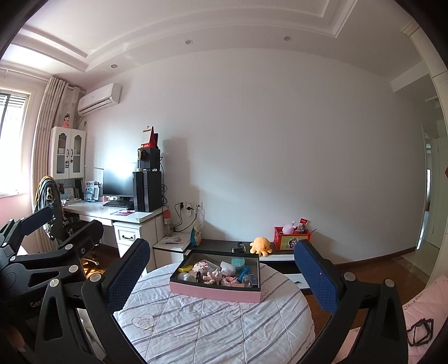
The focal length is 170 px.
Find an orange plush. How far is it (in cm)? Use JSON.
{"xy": [260, 245], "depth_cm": 138.5}
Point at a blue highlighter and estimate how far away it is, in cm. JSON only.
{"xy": [246, 269], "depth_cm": 58.9}
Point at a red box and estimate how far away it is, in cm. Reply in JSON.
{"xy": [283, 242], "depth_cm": 143.1}
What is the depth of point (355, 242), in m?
1.520
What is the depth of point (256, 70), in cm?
153.7
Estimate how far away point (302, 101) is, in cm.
150.6
